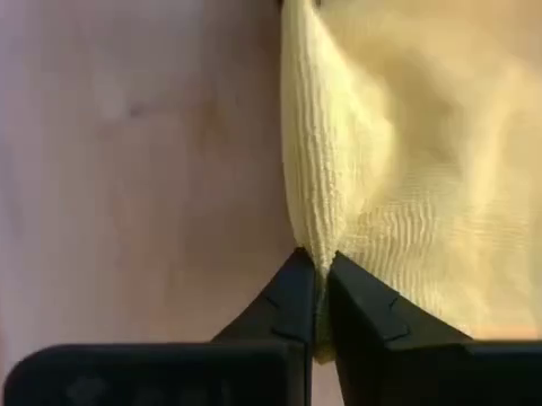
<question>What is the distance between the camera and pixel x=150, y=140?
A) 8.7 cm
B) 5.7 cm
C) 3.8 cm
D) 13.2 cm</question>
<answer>D)</answer>
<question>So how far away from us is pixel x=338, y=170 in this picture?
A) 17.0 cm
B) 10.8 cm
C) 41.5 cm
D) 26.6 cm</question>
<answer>B)</answer>
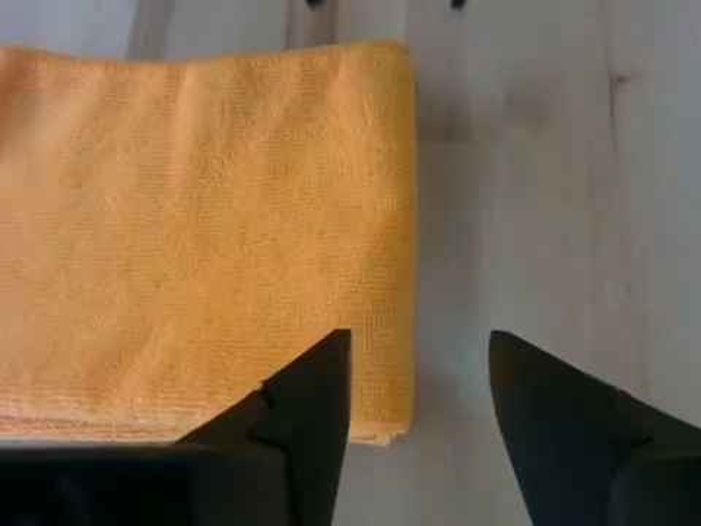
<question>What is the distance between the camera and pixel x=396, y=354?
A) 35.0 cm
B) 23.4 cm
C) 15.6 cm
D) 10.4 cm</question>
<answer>C)</answer>
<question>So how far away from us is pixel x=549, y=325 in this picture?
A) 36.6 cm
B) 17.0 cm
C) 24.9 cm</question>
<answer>B)</answer>
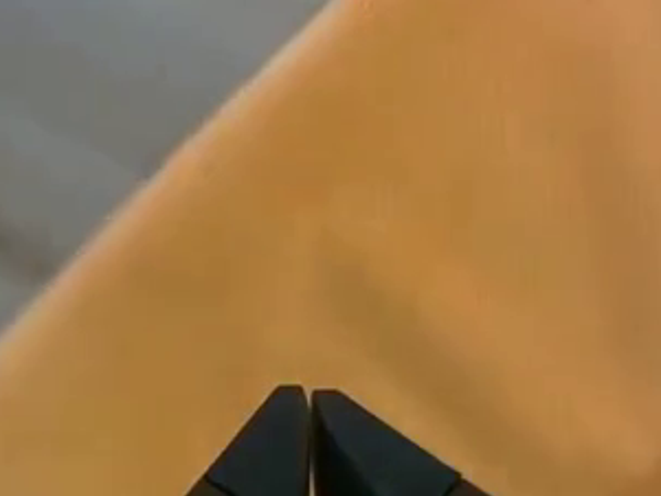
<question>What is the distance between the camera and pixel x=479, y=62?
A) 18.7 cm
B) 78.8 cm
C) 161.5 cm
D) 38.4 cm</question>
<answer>A)</answer>
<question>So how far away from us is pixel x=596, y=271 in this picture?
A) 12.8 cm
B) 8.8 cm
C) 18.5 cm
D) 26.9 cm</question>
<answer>C)</answer>
